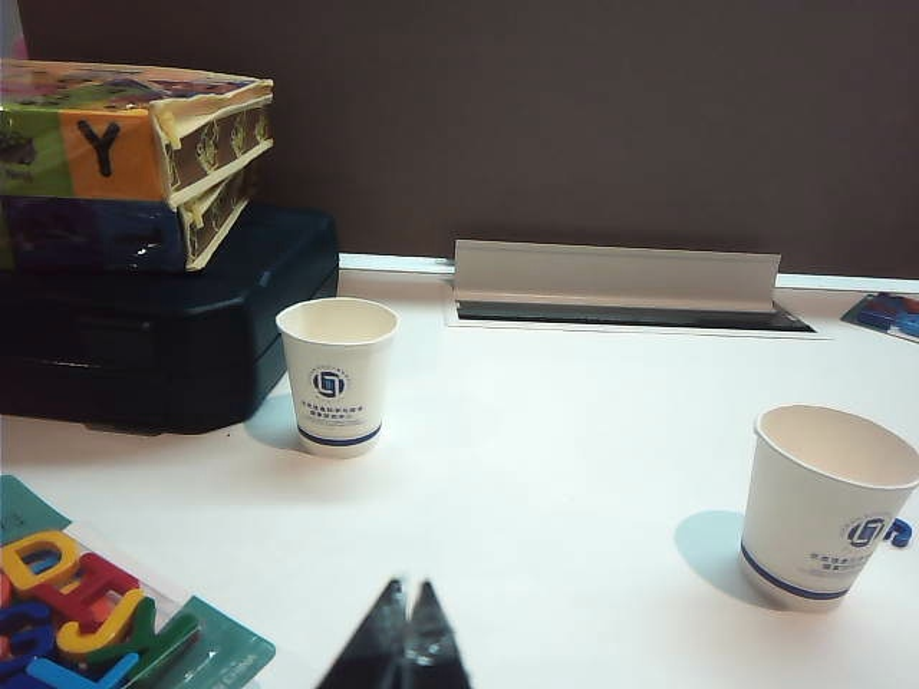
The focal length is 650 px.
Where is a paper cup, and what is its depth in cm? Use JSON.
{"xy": [824, 527], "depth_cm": 29.9}
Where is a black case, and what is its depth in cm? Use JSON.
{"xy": [132, 352], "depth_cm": 39.8}
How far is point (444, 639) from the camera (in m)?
0.295
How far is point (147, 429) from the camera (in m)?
0.426
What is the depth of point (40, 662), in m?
0.221
